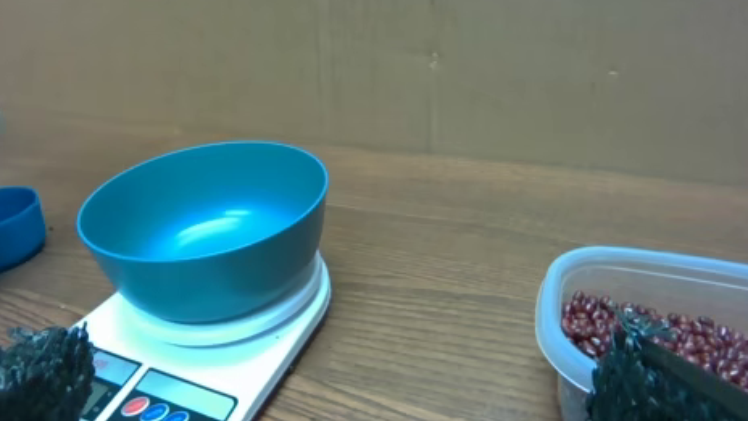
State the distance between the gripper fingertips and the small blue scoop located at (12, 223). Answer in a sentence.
The distance from the fingertips to the small blue scoop located at (12, 223) is 445 mm.

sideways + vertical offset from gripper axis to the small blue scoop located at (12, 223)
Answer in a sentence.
It's 287 mm left and 156 mm down in the gripper's frame.

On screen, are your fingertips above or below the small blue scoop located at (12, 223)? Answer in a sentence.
In the image, the fingertips are below the small blue scoop located at (12, 223).

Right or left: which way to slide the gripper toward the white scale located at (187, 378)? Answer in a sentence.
Measured against the claw, the white scale located at (187, 378) lies left.

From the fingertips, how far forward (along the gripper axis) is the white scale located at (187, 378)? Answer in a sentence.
Along the tool axis, the white scale located at (187, 378) sits beyond the tool tip by 157 mm.

